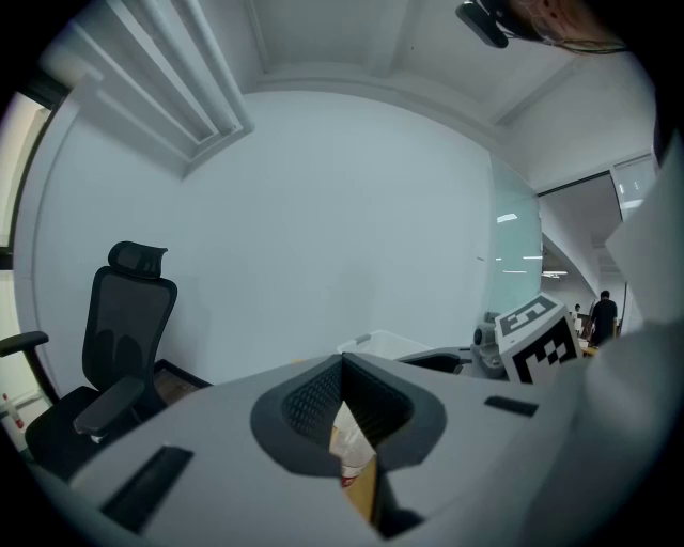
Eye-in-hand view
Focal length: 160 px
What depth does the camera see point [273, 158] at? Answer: 87.6 cm.
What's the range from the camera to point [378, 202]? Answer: 92.6 cm.
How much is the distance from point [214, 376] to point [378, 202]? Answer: 166.1 cm.
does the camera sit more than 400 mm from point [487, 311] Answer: Yes.
